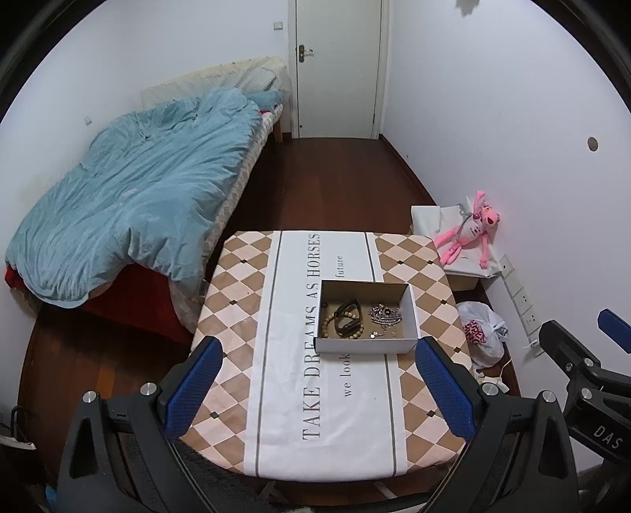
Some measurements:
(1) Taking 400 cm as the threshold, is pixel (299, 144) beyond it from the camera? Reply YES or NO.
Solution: NO.
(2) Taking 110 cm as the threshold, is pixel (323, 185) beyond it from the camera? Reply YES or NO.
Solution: YES.
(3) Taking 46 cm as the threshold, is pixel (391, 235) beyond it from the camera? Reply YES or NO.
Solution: YES.
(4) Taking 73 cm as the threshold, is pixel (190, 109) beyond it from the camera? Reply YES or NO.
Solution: YES.
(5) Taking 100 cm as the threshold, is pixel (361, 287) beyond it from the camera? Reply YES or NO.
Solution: NO.
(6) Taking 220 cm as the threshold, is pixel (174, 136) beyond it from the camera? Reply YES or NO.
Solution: NO.
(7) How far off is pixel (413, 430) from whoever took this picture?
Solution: 33 cm.
